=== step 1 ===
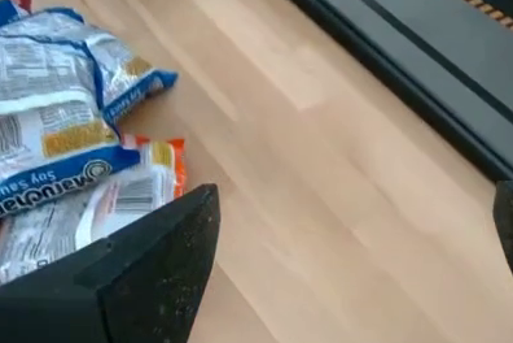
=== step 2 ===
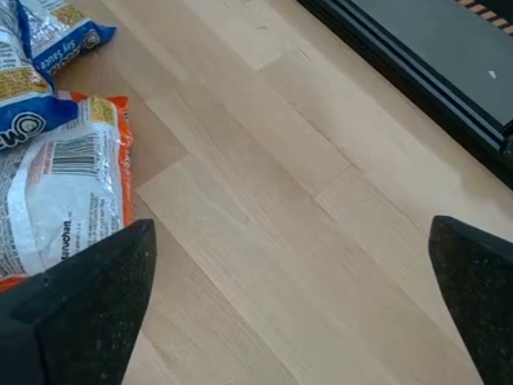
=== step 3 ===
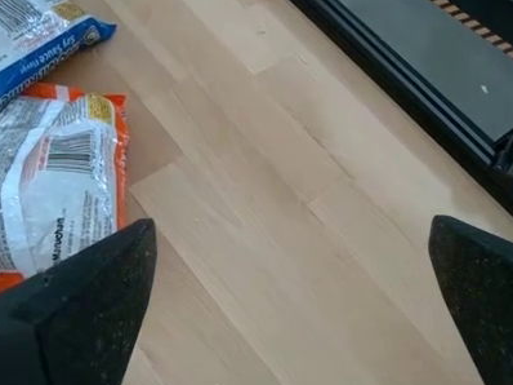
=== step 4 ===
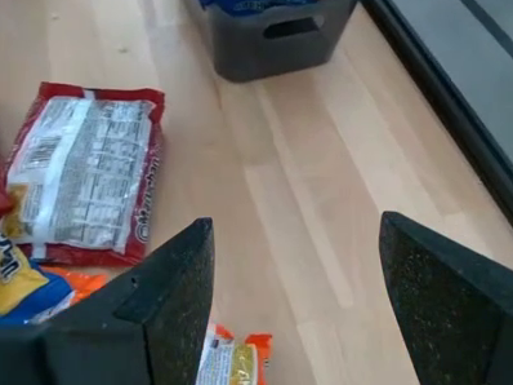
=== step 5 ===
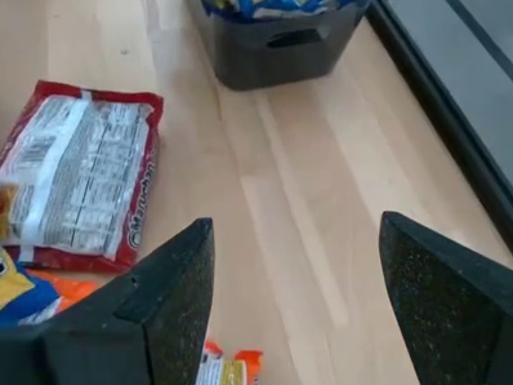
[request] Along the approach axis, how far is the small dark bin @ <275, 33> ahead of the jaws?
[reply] 256 mm.
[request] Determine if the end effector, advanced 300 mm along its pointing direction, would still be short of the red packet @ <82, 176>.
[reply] No.
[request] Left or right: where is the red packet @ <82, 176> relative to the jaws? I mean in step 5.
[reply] Left.
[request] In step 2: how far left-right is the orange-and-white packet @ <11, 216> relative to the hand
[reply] 123 mm left.
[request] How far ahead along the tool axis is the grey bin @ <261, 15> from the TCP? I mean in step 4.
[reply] 255 mm.
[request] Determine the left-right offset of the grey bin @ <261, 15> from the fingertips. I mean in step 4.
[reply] 6 mm left.
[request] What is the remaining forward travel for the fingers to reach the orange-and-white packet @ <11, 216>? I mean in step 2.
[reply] 75 mm.
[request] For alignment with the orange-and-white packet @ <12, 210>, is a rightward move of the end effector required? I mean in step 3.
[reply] No.
